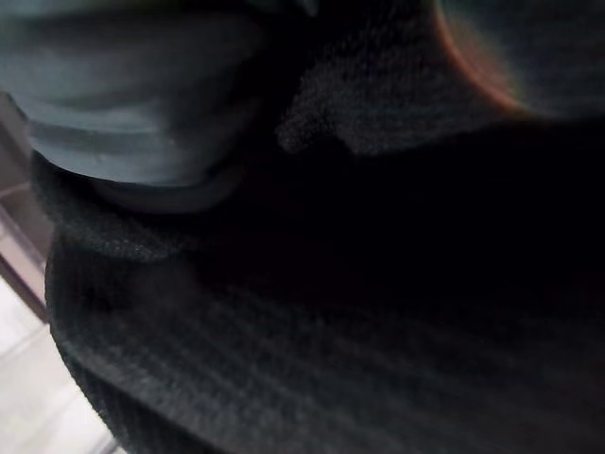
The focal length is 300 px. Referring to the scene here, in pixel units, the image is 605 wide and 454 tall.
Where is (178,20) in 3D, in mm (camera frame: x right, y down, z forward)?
(-17, -32, 44)

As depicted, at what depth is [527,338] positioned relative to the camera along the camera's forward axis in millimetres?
58

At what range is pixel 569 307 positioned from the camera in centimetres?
5.5

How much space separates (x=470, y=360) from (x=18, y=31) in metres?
0.103

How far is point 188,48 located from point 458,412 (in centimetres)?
8.4

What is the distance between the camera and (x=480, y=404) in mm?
62

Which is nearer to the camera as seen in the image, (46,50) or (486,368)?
(46,50)

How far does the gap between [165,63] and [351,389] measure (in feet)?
0.194

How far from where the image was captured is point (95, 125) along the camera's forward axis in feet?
0.177

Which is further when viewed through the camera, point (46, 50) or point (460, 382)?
point (460, 382)

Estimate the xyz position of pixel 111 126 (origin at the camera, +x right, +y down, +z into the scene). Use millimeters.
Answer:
(-32, -21, 54)

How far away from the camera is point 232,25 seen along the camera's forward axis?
0.156 feet

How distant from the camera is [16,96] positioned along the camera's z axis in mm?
50

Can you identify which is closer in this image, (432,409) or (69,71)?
(69,71)

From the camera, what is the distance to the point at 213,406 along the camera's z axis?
5.7 cm

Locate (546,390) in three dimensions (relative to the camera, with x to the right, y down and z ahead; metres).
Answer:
(0.050, 0.029, 0.058)

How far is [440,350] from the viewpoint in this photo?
0.215 feet

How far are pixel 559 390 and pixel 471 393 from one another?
15mm

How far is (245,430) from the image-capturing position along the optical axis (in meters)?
0.055

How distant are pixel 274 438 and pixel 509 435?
0.049m
